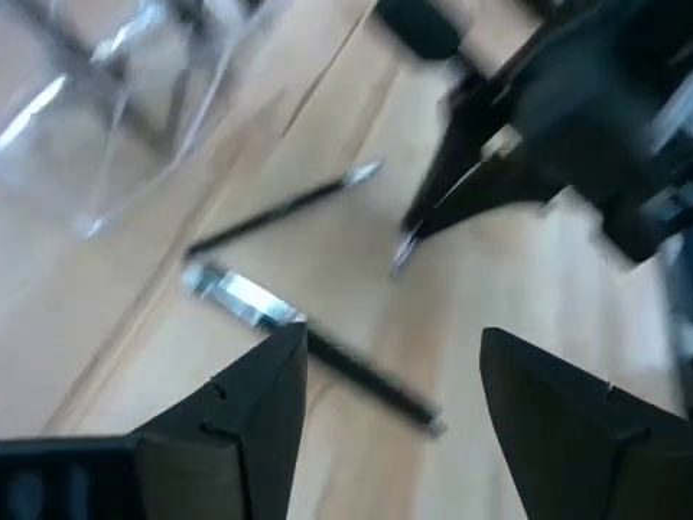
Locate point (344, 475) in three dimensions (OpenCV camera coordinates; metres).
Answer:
(-0.001, 0.091, 0.195)

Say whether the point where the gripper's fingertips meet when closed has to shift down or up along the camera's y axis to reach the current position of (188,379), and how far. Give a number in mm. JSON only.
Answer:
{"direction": "down", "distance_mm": 26}

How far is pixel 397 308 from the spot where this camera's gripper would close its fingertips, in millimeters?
143

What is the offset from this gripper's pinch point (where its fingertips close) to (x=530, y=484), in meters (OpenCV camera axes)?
(0.020, 0.020, -0.027)

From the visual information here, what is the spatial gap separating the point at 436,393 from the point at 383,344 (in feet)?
0.126

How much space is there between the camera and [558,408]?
2.87 inches

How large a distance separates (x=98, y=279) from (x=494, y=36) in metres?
0.459

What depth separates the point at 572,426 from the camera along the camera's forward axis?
69mm

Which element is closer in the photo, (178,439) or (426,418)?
(178,439)

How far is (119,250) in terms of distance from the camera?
0.189 m

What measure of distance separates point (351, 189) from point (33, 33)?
0.547ft

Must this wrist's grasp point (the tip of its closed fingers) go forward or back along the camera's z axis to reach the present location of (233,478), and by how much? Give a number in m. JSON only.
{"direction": "back", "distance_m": 0.050}

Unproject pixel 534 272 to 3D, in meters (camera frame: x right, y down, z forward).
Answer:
(0.136, 0.009, 0.334)

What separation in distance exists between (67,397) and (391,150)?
228 millimetres

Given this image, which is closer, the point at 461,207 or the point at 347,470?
the point at 347,470

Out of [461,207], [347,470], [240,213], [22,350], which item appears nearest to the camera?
[22,350]

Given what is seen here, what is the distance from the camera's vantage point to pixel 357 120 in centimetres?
30.3

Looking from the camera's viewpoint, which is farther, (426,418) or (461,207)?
(461,207)

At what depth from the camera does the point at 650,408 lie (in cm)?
6.8

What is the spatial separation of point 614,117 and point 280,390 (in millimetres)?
151

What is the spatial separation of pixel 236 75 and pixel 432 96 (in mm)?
165

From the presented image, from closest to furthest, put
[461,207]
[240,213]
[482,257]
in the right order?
[240,213] < [461,207] < [482,257]

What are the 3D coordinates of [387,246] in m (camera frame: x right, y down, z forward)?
(0.024, -0.008, 0.267)

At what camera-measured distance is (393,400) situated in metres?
0.221

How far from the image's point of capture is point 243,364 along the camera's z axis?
0.083 meters

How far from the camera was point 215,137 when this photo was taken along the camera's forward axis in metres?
0.238

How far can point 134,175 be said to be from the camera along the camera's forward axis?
0.206m
